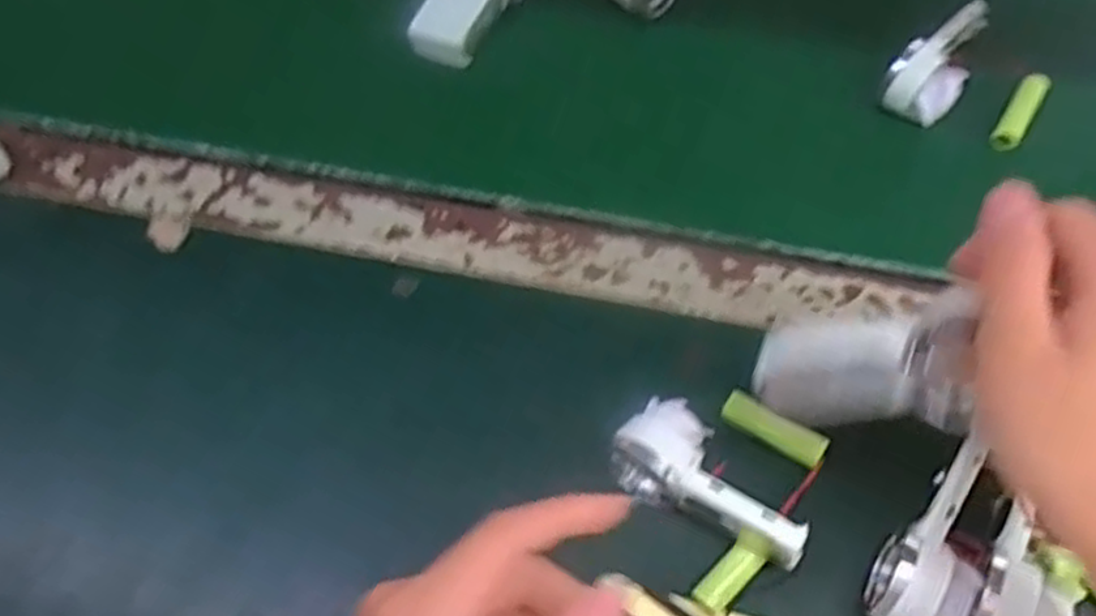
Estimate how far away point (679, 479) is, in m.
0.390
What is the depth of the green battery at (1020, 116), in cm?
52.4
